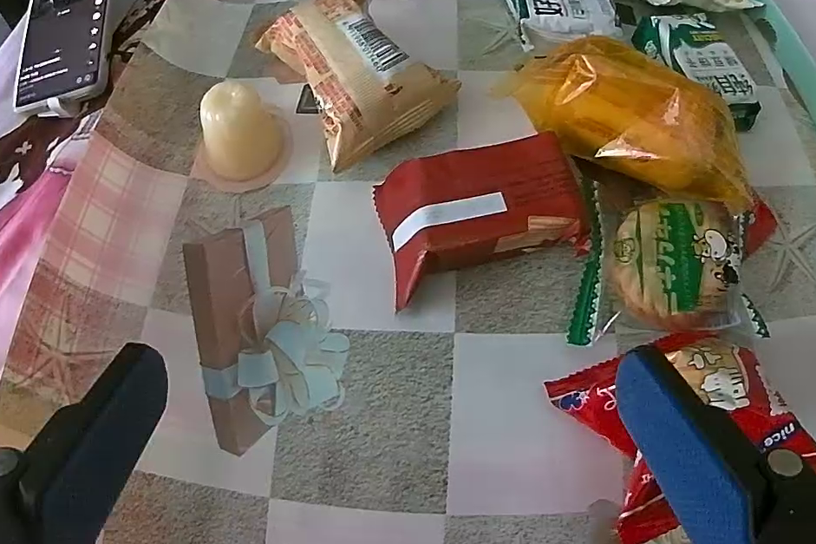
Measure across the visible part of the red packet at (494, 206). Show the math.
Real size: about 7.5 cm
Edges: (387, 240), (576, 181)
Size in the image = sqrt((576 - 387)^2 + (240 - 181)^2) = 198 px
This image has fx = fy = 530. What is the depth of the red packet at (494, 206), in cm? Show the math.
Depth = focal length * real size / size in the image = 530 * 7.5 / 198 = 20.1 cm
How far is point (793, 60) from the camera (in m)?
0.229
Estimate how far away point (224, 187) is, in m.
0.238
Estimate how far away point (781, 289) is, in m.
0.181
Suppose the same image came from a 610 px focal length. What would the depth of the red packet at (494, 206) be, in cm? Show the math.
Depth = focal length * real size / size in the image = 610 * 7.5 / 198 = 23.1 cm
